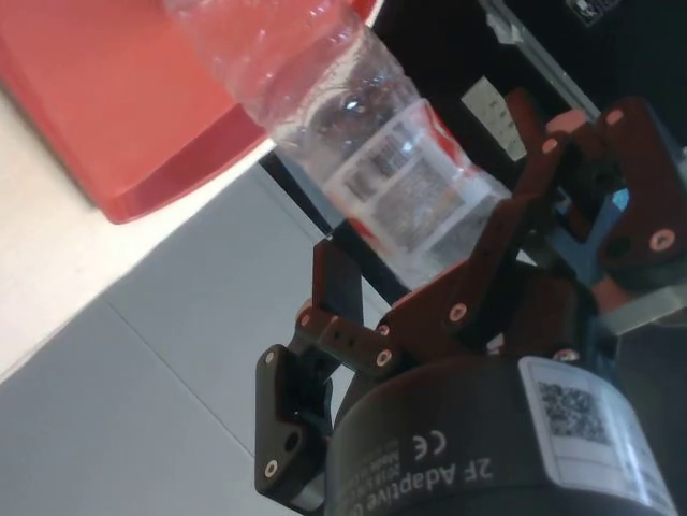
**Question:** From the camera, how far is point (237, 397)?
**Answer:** 129 centimetres

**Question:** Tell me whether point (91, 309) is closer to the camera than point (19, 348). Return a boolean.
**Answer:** false

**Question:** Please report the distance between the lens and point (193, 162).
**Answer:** 48 centimetres

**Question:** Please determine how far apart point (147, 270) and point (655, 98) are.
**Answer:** 133 centimetres

